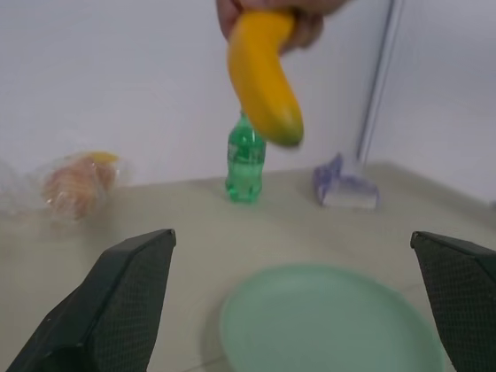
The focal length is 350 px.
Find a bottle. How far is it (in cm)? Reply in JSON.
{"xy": [244, 159], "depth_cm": 56.9}
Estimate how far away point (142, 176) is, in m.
0.627
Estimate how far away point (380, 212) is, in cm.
62.8
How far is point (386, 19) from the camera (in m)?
0.934
